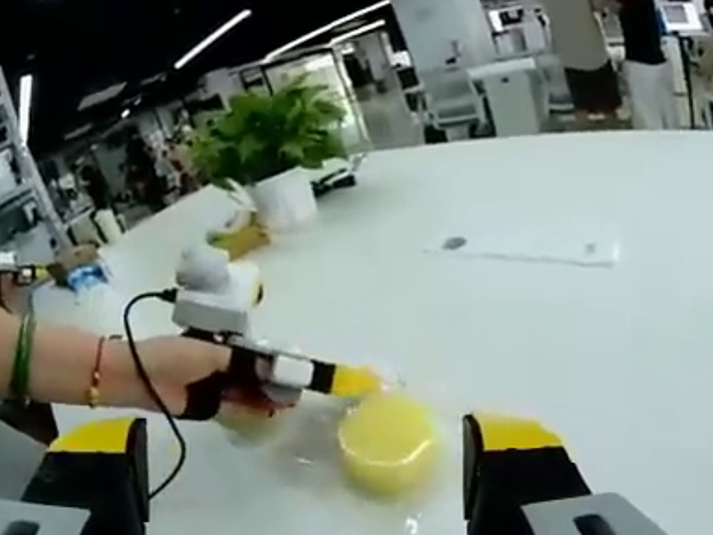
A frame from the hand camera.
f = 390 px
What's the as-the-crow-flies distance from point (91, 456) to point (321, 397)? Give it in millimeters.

332

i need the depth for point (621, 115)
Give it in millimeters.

2029

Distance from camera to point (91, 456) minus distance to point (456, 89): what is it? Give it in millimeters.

-3202

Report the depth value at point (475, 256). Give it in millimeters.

539

